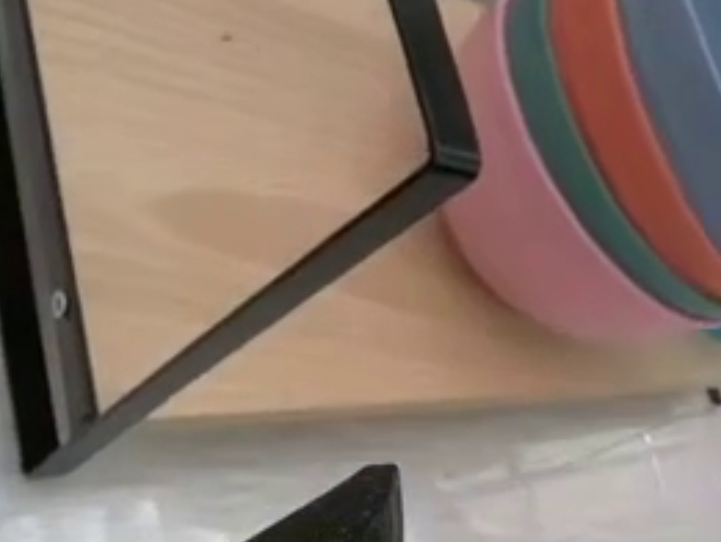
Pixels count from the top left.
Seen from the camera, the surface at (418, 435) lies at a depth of 0.358 m.
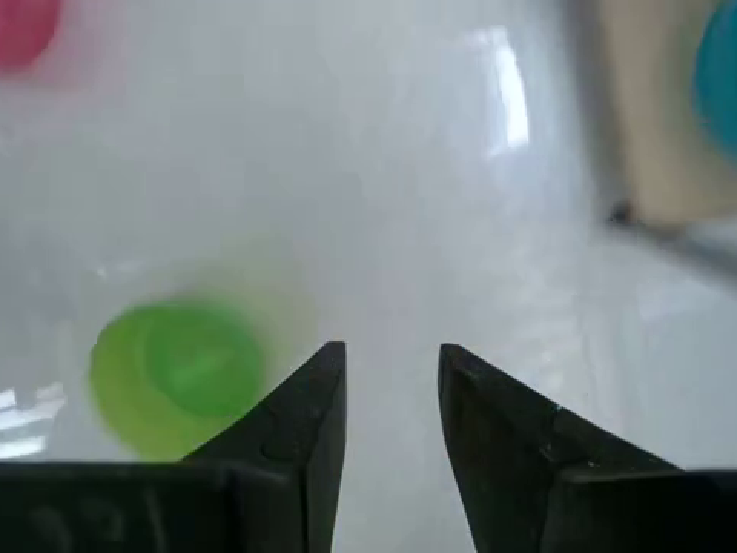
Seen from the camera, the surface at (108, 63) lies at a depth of 0.319 m.
